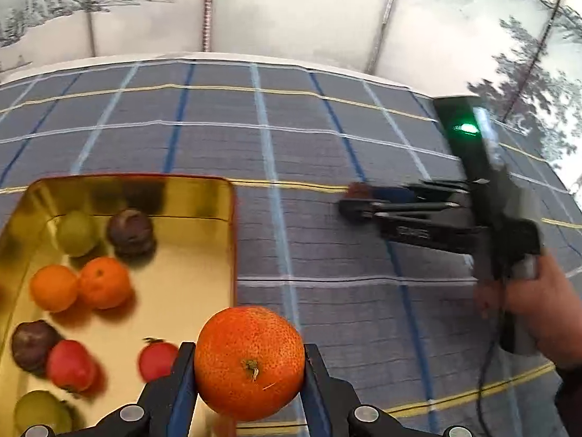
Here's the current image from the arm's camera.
Query: How wide does the hand have to open to take the orange at pixel x=250, y=353 in centimetres?
Result: 3.6 centimeters
Query: For the log: distance between the gold tray at pixel x=188, y=280 and the green fruit at pixel x=77, y=237 in centimetres?
Result: 8.6 centimeters
Query: How far is the dark wrinkled fruit at pixel x=33, y=339 from the orange at pixel x=250, y=353 in centimetres?
Result: 14.6 centimeters
